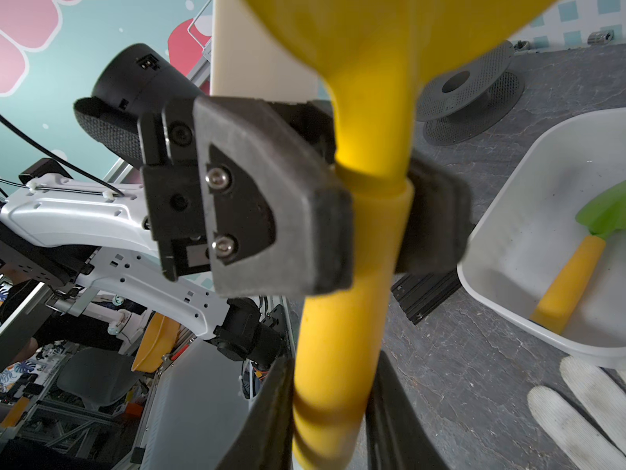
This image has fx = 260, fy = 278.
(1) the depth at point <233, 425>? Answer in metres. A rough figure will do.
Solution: Approximately 0.52m.
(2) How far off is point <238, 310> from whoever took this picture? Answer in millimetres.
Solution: I'd estimate 455mm.
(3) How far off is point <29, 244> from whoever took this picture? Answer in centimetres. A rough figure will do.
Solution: Close to 31cm.
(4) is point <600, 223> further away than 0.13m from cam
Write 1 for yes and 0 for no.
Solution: 1
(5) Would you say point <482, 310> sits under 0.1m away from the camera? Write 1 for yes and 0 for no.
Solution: 0
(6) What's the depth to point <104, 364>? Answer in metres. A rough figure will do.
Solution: 1.50m from the camera.
